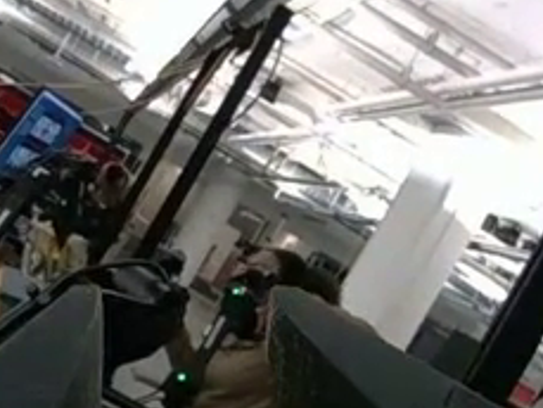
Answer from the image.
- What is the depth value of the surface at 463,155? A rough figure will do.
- Approximately 546 centimeters.
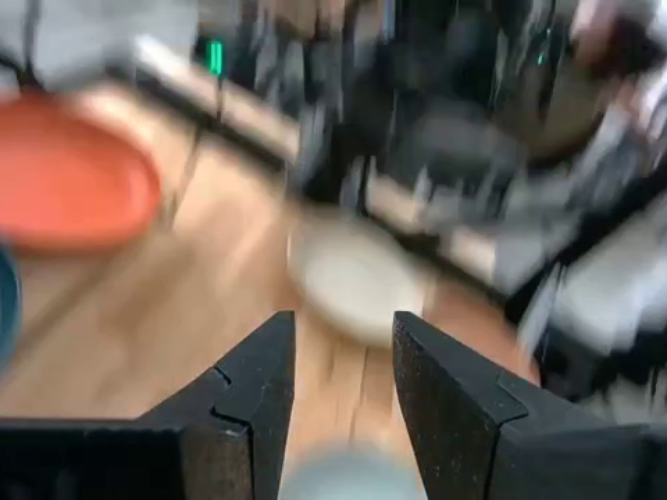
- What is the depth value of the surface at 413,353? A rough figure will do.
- Approximately 9 centimeters.
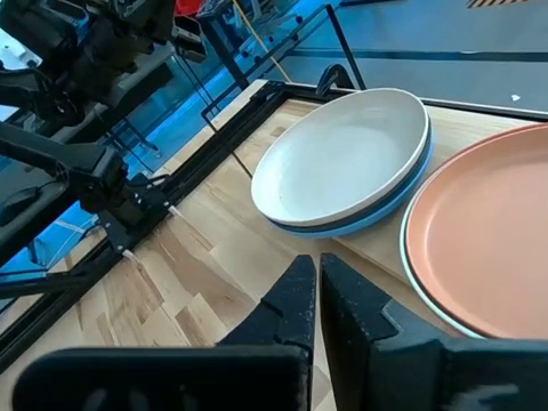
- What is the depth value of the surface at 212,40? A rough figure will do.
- Approximately 252 centimeters.
